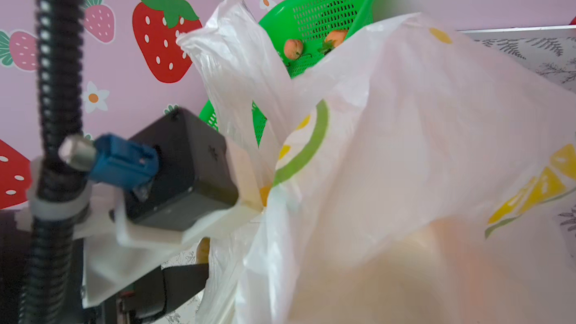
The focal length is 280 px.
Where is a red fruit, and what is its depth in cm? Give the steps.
Location: (165, 17)
Edge pixels: (139, 46), (193, 11)
Size in pixels = √((193 - 139)² + (46 - 11)²) = 64 px
Physical size ≈ 16.1 cm
Depth = focal length · physical size / size in pixels = 280 · 16.1 / 64 = 70.4 cm
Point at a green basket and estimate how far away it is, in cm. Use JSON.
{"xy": [334, 5], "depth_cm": 52.1}
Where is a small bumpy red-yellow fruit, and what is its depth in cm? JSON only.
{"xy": [293, 46], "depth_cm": 59.2}
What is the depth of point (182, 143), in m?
0.090
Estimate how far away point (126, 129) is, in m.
0.674
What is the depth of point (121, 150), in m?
0.081
